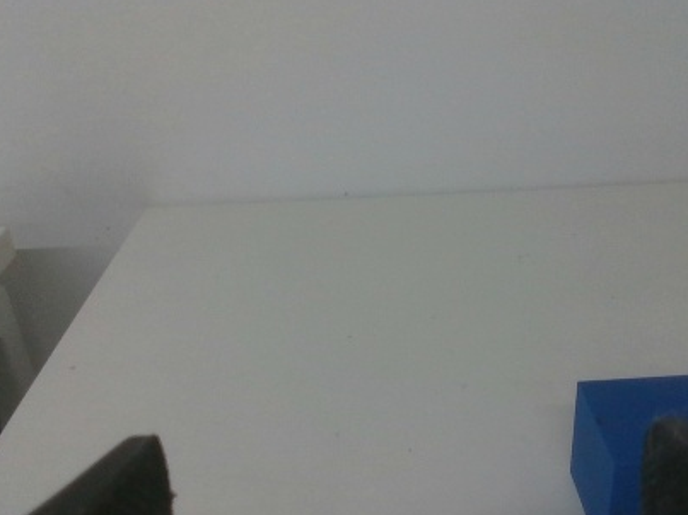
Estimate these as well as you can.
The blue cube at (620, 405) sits 20.6 cm from the gripper's fingertips.
